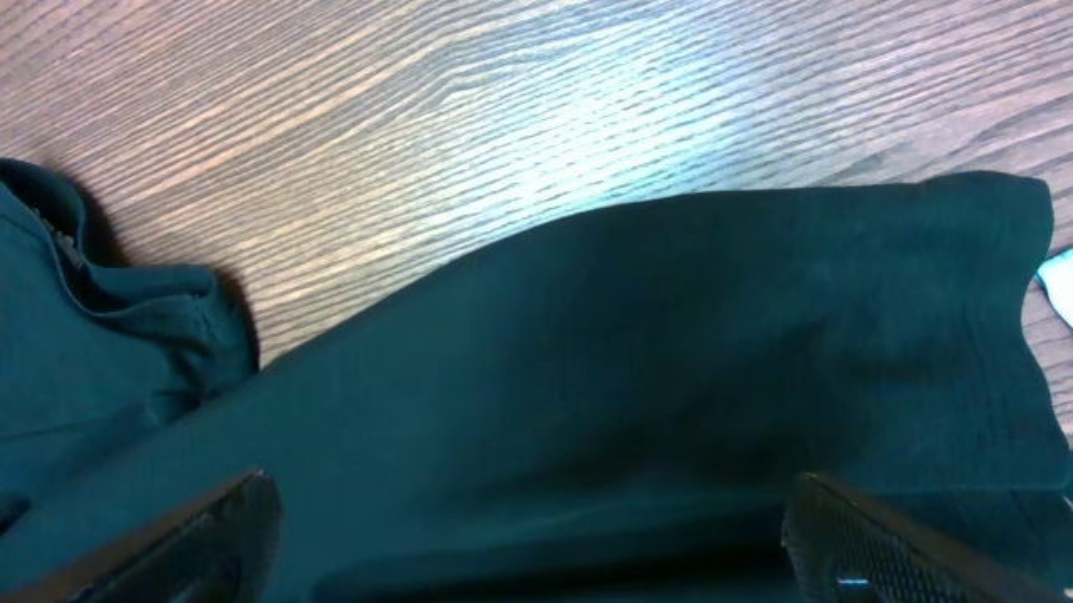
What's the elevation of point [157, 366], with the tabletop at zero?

0.9 in

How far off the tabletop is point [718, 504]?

0.7 in

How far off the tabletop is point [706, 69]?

0.0 in

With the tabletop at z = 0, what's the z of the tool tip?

5.6 in

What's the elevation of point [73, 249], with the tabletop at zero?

0.7 in

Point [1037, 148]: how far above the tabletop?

0.0 in

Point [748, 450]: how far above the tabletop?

0.7 in

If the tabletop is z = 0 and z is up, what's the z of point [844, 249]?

0.6 in

